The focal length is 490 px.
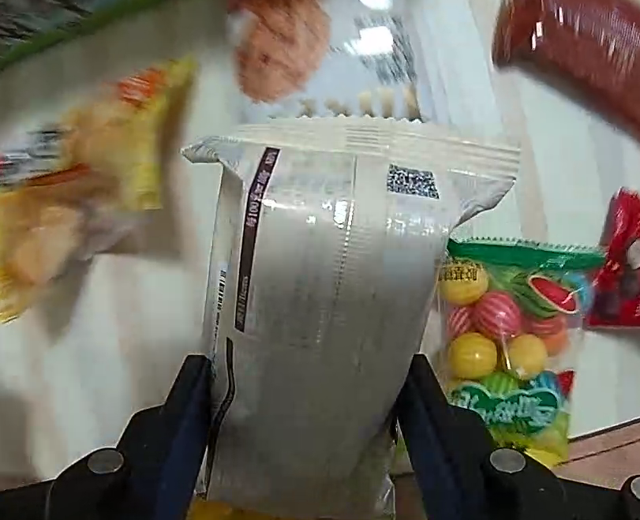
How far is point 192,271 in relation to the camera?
7.87 inches

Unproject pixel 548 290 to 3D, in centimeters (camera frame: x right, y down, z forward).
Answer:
(8.0, 1.1, 15.8)

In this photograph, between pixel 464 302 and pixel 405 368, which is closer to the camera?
pixel 405 368

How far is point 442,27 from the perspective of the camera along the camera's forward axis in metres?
0.182

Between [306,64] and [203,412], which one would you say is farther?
[306,64]

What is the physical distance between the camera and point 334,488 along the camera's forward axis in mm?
108

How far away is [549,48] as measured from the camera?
0.173 meters

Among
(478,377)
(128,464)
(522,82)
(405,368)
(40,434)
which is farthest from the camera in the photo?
(40,434)

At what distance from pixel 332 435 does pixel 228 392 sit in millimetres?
25

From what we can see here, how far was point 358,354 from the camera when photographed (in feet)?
0.313

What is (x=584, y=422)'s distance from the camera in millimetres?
180

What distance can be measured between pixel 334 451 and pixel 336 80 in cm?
13.5

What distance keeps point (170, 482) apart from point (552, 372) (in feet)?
0.443

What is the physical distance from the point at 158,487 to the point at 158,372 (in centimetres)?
14.5

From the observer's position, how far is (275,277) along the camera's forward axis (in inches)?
3.57

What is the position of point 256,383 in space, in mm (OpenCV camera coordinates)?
(-13, 26, 99)

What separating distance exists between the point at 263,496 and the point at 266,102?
0.463ft

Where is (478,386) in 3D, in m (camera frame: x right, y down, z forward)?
(0.054, 0.043, 0.157)

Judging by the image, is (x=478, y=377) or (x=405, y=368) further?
(x=478, y=377)

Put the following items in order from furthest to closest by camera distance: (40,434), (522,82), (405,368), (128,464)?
1. (40,434)
2. (522,82)
3. (405,368)
4. (128,464)

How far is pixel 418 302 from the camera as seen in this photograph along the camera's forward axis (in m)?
0.092

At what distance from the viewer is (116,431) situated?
8.22 inches

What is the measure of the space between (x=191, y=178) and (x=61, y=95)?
0.279 feet
